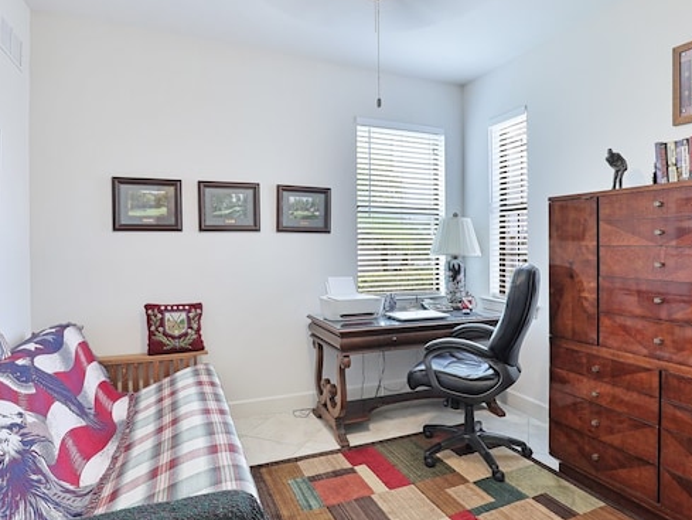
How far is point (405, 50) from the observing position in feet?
10.6

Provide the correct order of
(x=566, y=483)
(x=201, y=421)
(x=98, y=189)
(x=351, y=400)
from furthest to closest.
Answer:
(x=351, y=400), (x=98, y=189), (x=566, y=483), (x=201, y=421)

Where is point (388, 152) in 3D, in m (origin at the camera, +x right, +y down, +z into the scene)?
(0.37, -0.94, 3.75)

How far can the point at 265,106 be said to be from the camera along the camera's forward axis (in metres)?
3.30

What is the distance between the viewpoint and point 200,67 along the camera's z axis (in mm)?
3116

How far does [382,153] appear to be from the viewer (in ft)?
12.2

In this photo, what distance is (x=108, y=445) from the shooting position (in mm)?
1883

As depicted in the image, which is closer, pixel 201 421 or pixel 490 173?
pixel 201 421

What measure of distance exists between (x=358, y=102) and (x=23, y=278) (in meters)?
2.67

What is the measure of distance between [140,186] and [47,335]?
3.86 feet

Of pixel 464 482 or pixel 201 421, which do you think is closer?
pixel 201 421

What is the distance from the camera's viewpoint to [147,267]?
3033 mm

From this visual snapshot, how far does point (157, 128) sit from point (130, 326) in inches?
54.3

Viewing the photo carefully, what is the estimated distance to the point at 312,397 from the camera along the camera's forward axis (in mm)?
3482

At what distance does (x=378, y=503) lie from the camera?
2231mm

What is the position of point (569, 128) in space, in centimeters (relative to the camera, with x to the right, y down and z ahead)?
(155, -92, 297)

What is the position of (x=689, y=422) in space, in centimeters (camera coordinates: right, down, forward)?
(146, 69, 186)

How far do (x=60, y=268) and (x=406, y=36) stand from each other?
280cm

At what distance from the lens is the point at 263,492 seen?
235cm

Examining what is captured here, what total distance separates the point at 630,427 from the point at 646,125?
1.68 meters

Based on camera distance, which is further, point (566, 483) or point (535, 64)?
point (535, 64)

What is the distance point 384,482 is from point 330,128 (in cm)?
255

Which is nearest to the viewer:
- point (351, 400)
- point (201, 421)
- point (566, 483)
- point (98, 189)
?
point (201, 421)
